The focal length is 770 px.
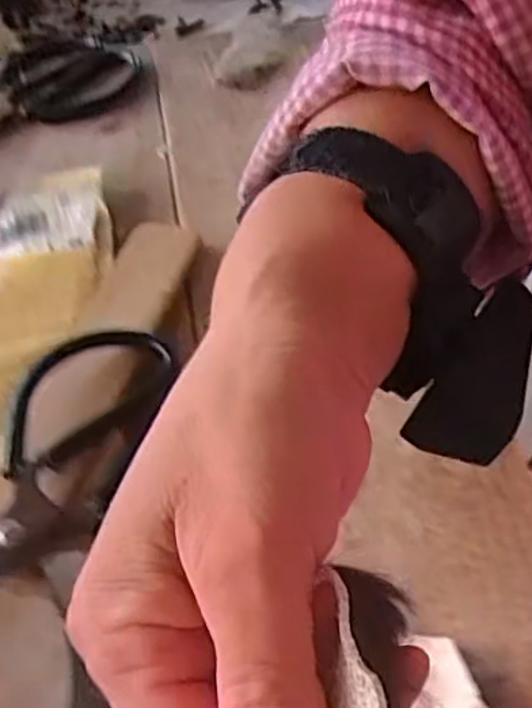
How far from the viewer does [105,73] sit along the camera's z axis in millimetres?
640

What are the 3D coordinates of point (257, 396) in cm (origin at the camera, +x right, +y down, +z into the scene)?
(-0.2, 1.0, 17.4)

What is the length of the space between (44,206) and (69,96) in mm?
155

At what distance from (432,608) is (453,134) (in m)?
0.19

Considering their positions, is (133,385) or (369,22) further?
(133,385)

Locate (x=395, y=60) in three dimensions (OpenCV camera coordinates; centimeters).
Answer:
(3.8, -8.4, 23.3)

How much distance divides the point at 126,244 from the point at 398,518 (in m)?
0.24

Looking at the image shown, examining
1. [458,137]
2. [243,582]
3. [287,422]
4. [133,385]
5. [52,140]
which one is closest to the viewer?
[243,582]

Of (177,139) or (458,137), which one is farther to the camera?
(177,139)

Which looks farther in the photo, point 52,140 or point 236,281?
point 52,140

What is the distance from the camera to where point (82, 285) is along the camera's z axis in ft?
1.49

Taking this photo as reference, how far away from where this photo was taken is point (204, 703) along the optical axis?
161 mm

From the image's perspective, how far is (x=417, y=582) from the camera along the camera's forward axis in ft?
1.09

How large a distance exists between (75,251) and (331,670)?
368 mm

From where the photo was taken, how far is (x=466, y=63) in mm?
240

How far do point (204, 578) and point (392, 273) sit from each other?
4.24 inches

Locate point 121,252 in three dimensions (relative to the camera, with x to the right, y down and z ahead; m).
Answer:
(-0.086, -0.059, 0.472)

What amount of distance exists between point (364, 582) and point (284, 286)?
0.08 meters

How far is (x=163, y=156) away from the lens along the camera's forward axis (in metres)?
0.57

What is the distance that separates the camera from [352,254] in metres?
0.21

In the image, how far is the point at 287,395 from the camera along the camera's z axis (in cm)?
17.7

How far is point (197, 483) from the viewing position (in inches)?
6.48

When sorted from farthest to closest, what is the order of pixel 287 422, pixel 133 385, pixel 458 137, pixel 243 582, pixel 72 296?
pixel 72 296
pixel 133 385
pixel 458 137
pixel 287 422
pixel 243 582
